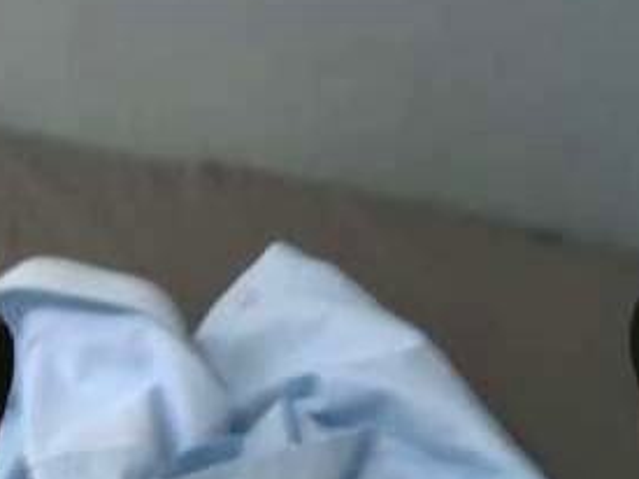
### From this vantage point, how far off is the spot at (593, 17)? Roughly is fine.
49 cm.

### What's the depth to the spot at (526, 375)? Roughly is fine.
48 cm.

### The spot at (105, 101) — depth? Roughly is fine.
63 cm.

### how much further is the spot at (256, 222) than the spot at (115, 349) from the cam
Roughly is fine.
20 cm.

